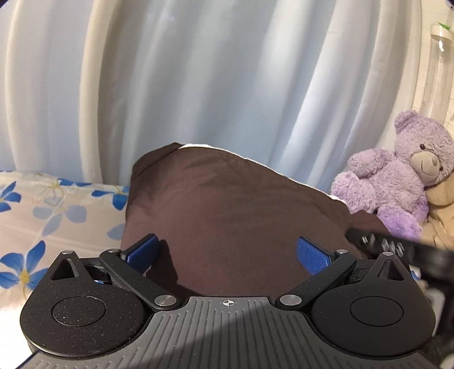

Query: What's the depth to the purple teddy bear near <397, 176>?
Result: ~363 mm
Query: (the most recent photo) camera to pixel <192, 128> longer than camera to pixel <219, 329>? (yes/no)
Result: yes
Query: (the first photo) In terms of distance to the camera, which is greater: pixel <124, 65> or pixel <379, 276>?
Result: pixel <124, 65>
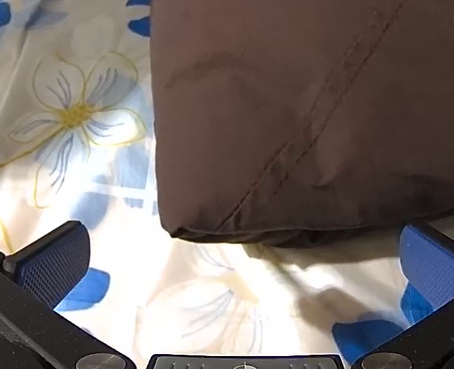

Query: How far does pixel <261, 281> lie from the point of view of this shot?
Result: ~236 mm
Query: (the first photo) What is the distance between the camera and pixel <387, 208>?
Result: ~361 mm
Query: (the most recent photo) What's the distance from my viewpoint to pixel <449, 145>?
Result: ~180 mm
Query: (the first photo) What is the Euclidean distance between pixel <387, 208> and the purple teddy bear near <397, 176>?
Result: ~79 mm
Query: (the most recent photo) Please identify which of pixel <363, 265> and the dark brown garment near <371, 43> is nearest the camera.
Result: the dark brown garment near <371, 43>
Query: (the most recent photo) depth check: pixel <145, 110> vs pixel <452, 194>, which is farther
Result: pixel <145, 110>
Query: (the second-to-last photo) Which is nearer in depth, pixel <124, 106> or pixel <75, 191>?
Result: pixel <75, 191>
